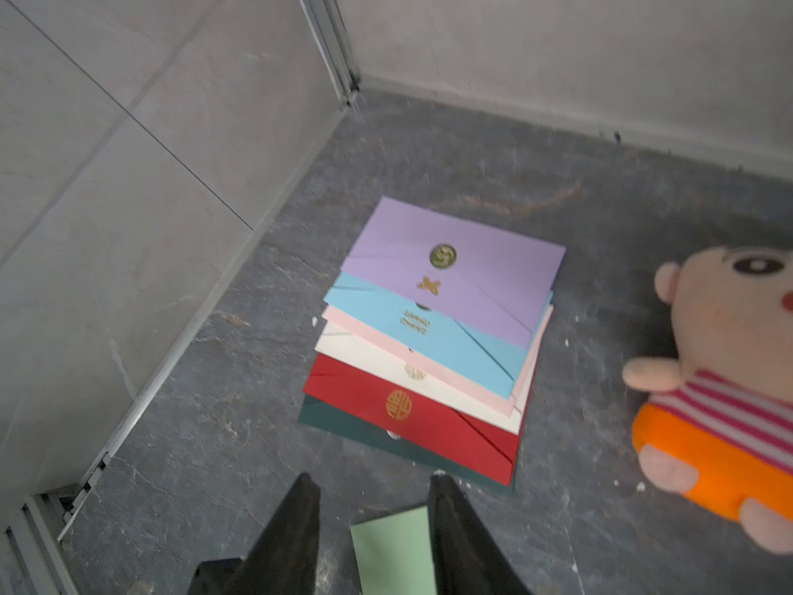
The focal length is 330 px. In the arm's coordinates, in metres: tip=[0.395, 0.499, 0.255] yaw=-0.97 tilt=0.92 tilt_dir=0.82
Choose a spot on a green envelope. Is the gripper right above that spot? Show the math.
Green envelope: pixel (321, 416)
Going straight down, the gripper lands at: (451, 471)
Gap right in the image: about -0.131 m
Gap up in the image: about 0.046 m
Image right, in the arm's axes = (cos(yaw), sin(yaw)) = (cos(-0.97), sin(-0.97)) = (0.565, -0.825)
Image up, in the arm's axes = (-sin(yaw), cos(yaw)) = (0.825, 0.565)
Move = gap right * image right + gap up * image up = -0.131 * (0.565, -0.825) + 0.046 * (0.825, 0.565) = (-0.036, 0.134) m
Goal = tip + move = (0.395, 0.499) + (-0.036, 0.134) = (0.359, 0.633) m
Distance to move = sqrt((-0.036)^2 + 0.134^2) = 0.139 m
Lined up (within 0.02 m)? 0.139 >= 0.02, so no
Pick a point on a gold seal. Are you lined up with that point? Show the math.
Gold seal: pixel (397, 401)
Going straight down, the gripper lands at: (451, 471)
Gap right in the image: about -0.048 m
Gap up in the image: about 0.057 m
Image right, in the arm's axes = (cos(yaw), sin(yaw)) = (cos(-0.97), sin(-0.97)) = (0.565, -0.825)
Image up, in the arm's axes = (-sin(yaw), cos(yaw)) = (0.825, 0.565)
Move = gap right * image right + gap up * image up = -0.048 * (0.565, -0.825) + 0.057 * (0.825, 0.565) = (0.020, 0.072) m
Goal = tip + move = (0.395, 0.499) + (0.020, 0.072) = (0.415, 0.571) m
Distance to move = sqrt(0.020^2 + 0.072^2) = 0.075 m
Lined up (within 0.02 m)? 0.075 >= 0.02, so no
